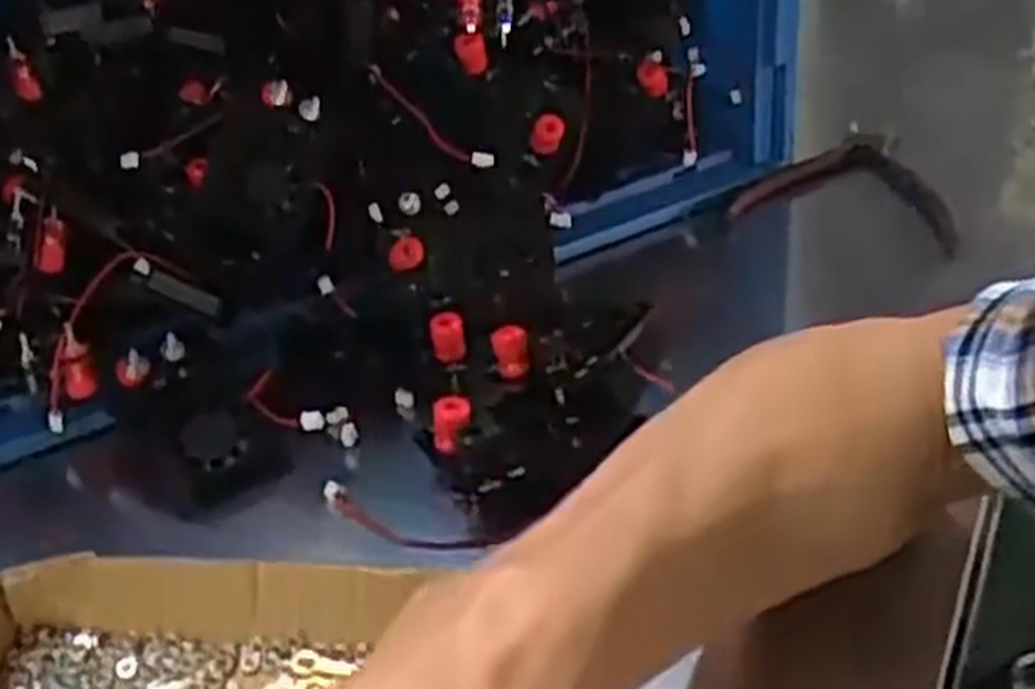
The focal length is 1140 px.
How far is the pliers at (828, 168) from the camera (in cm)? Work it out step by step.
Opposite edges: (730, 204), (959, 244)
Physical size across the view ≈ 13.8 cm
Apparent size = sqrt((959 - 730)^2 + (244 - 204)^2) = 232 px
Distance from the camera = focal length * physical size / apparent size = 1140 * 13.8 / 232 = 67.8 cm
